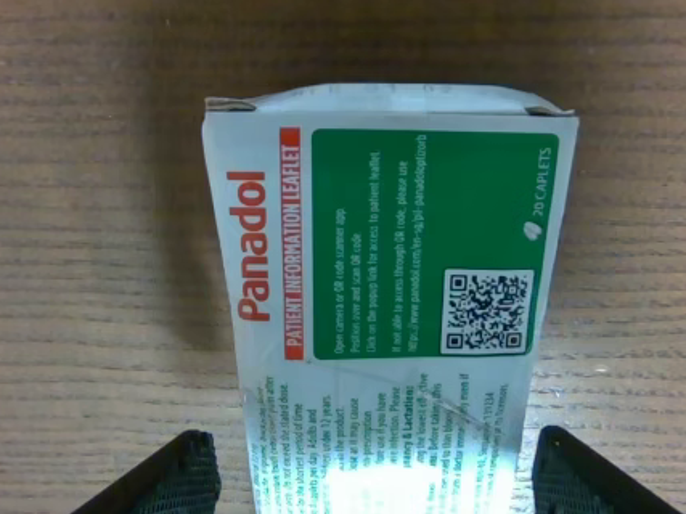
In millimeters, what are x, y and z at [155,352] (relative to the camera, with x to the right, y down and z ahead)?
(-42, 22, 118)

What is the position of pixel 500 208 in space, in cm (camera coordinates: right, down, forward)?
(2.2, -0.7, 7.4)

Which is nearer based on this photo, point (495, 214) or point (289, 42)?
point (495, 214)

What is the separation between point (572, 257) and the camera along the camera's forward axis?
108 millimetres

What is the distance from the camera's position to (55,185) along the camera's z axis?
10.9 centimetres

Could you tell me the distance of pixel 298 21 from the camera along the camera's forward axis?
3.82 inches

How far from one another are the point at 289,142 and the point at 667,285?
8.8 centimetres

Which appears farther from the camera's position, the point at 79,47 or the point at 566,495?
the point at 79,47

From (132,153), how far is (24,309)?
4.4 centimetres

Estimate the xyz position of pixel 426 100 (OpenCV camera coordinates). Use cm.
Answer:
(1.2, -2.2, 7.3)

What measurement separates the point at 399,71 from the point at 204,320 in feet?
0.217

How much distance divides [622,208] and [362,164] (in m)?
0.063

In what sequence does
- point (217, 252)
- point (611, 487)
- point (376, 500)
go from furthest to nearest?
point (217, 252)
point (376, 500)
point (611, 487)

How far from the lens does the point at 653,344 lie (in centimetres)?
11.3

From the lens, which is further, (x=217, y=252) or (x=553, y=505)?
(x=217, y=252)

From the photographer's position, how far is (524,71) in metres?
0.098

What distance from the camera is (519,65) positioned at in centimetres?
9.7

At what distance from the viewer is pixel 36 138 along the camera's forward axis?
10.6cm

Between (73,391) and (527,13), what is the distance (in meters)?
0.125

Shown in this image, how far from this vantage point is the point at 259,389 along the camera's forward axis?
0.084 m

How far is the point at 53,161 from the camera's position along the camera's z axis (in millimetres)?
107

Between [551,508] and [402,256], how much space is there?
5.0cm

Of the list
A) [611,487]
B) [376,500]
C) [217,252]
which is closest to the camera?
[611,487]
